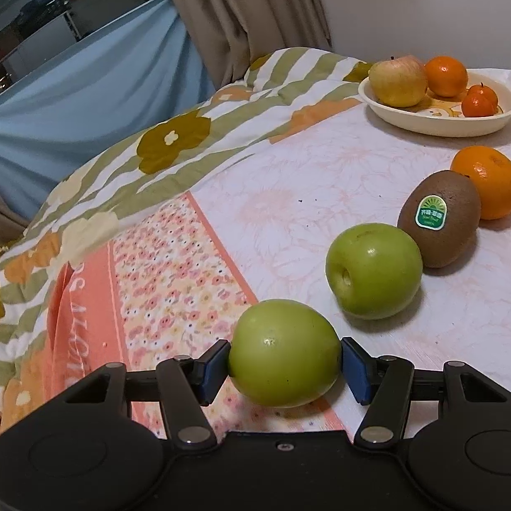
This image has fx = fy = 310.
Q: Does the orange @ <488, 182> appear somewhere other than right of the photo's centre? Answer in JSON.
A: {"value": "no"}
Q: For a grab at the centre of this view, which way should the robot correct to get the kiwi, right or left? Answer in JSON.
A: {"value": "right"}
